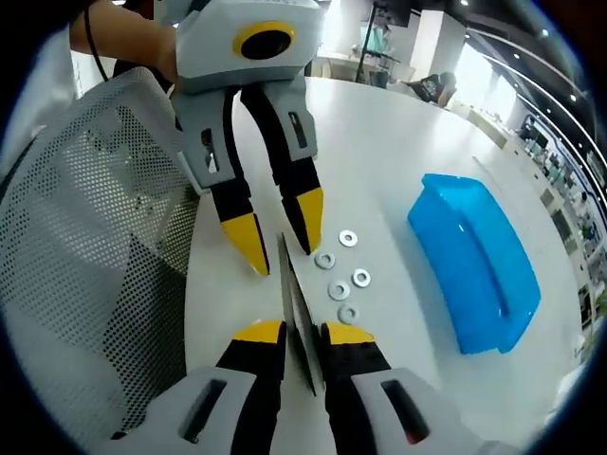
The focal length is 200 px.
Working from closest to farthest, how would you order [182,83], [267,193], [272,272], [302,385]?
[182,83] < [302,385] < [272,272] < [267,193]

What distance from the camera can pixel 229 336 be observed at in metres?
0.11

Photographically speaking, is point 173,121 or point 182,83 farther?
point 173,121

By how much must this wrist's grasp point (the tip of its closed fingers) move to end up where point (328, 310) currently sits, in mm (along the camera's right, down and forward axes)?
(12, -8, 4)

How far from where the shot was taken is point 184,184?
0.19 meters

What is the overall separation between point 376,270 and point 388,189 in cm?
10.8

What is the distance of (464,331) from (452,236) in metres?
0.08

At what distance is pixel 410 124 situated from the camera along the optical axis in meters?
0.37

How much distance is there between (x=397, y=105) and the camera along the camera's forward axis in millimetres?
462

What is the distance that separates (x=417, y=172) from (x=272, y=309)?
256 mm

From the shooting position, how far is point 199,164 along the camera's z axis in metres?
0.10

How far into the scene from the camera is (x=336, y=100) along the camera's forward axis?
38.9 cm

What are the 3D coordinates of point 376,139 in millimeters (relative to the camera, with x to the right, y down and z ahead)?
(115, -149, 284)

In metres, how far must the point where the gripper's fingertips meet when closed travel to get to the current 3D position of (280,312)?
0.02

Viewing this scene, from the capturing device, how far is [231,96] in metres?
0.10

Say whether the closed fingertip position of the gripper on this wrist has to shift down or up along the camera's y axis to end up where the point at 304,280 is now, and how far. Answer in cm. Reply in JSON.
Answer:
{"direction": "up", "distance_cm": 2.7}

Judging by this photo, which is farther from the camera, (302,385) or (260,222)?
(260,222)

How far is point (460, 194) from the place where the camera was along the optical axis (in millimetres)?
179

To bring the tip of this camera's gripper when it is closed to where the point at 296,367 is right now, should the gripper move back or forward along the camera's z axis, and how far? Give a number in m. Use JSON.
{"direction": "back", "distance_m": 0.020}

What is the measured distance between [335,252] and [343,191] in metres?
0.07

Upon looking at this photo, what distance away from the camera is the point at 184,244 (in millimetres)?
167

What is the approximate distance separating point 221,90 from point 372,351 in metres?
0.15

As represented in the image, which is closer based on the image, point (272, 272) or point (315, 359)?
point (315, 359)

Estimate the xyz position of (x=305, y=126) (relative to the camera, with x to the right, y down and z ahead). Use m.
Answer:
(0.001, -0.069, 0.118)

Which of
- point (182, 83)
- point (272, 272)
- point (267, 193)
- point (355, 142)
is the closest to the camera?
point (182, 83)

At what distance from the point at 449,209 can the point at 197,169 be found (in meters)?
0.18

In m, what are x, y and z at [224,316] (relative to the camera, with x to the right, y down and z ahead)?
(-0.054, 0.056, 0.119)
